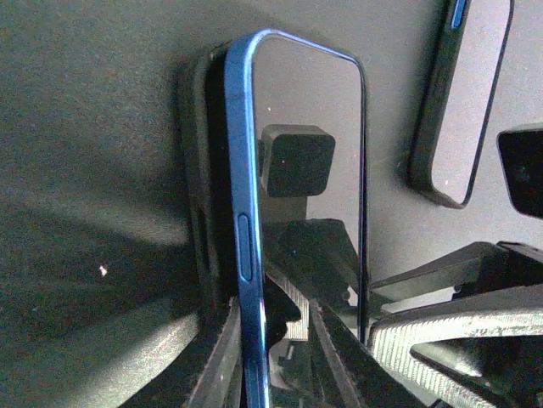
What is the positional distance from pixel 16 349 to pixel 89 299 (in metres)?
0.017

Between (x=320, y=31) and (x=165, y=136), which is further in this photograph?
(x=320, y=31)

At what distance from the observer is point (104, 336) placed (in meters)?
0.085

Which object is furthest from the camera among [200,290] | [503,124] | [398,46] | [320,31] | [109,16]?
[503,124]

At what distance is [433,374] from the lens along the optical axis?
0.124 metres

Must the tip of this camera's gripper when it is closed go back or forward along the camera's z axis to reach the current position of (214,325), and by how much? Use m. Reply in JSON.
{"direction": "back", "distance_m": 0.020}

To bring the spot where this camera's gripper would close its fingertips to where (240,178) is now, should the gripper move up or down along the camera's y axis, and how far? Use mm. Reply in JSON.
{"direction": "up", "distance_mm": 40}

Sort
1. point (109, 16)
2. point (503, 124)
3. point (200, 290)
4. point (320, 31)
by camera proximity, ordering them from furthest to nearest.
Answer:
point (503, 124) → point (320, 31) → point (200, 290) → point (109, 16)

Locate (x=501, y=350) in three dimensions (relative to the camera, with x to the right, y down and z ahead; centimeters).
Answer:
(9.9, 6.2, 14.3)

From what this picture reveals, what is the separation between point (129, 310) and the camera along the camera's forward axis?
0.089m

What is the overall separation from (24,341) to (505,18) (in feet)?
0.969

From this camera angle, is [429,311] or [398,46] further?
[398,46]

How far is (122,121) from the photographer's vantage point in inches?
3.19

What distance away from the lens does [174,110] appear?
8.9 cm

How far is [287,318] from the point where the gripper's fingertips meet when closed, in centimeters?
0.8

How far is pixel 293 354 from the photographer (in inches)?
4.15

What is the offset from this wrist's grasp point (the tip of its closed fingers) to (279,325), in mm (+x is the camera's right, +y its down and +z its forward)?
(2, 2, 3)

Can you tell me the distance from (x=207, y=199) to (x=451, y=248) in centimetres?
21.6

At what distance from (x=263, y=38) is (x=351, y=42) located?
0.064m

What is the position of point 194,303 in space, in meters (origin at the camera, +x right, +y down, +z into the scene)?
(-0.024, 0.030, 0.102)

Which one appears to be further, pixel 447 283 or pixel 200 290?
pixel 447 283

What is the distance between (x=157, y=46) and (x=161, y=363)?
3.46 inches

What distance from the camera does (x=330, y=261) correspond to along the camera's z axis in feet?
0.408

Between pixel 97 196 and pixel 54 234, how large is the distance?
1.2cm

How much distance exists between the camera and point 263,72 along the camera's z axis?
8.8 centimetres

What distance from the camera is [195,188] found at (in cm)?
9.2

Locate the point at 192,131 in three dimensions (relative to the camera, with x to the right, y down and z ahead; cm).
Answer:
(-2.1, -2.0, 8.9)
